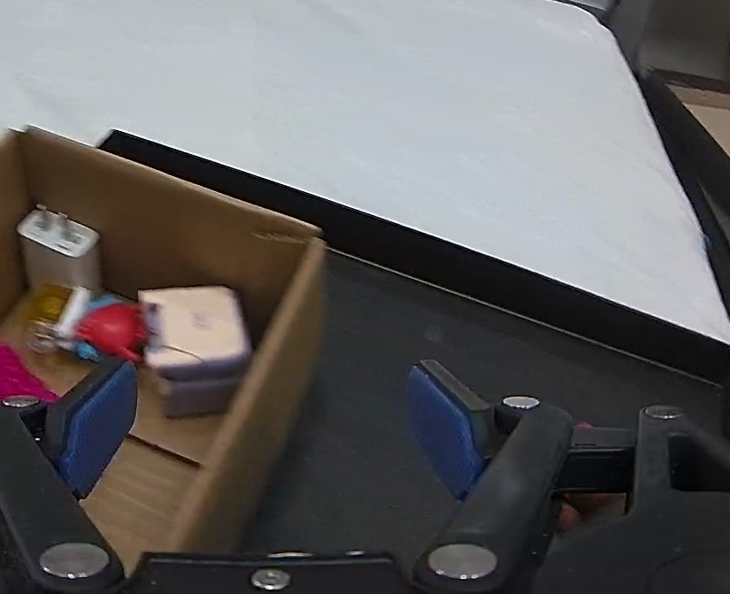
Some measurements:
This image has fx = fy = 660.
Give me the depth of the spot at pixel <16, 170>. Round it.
Around 27 cm.

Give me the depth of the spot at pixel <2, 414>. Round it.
Around 9 cm.

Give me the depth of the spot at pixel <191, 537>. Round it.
Around 19 cm.

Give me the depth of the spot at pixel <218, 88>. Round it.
Around 47 cm.

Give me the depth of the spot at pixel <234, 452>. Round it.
Around 21 cm.

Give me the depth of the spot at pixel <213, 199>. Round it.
Around 26 cm.

